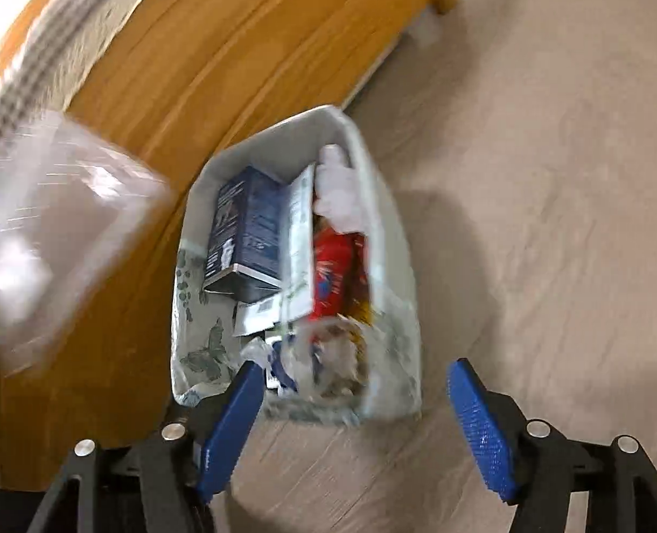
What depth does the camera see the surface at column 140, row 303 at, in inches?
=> 14.8 in
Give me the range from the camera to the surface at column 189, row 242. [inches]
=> 13.1 in
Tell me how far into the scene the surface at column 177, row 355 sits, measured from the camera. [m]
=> 0.290 m
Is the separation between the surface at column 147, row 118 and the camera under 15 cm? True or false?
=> false
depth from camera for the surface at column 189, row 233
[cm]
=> 33.5 cm
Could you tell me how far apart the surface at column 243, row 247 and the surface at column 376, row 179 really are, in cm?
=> 14.2 cm
